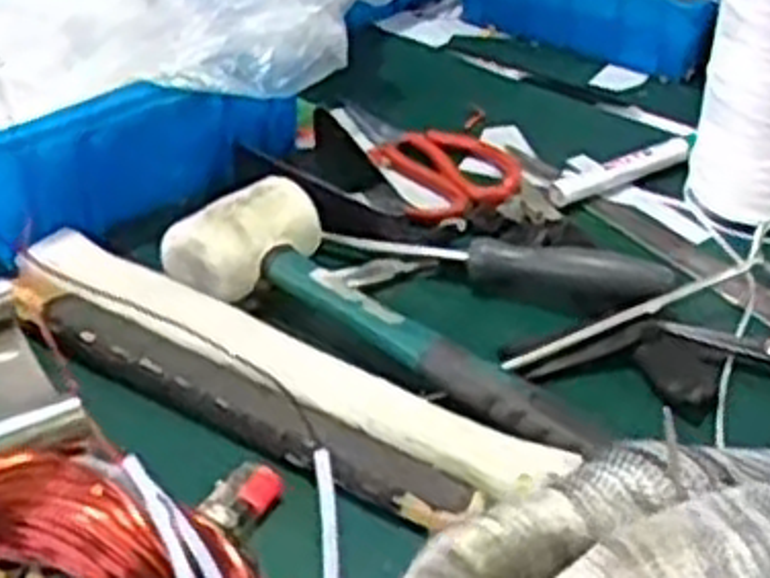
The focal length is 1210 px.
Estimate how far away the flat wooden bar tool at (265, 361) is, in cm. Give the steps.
Opposite edges: (22, 257), (533, 486)
True span parallel to the image plane: about 25.4 cm
Span in the image = sqrt((533 - 22)^2 + (486 - 257)^2) = 560 px
Distance from the camera = focal length * true span / span in the image = 1210 * 25.4 / 560 = 54.9 cm
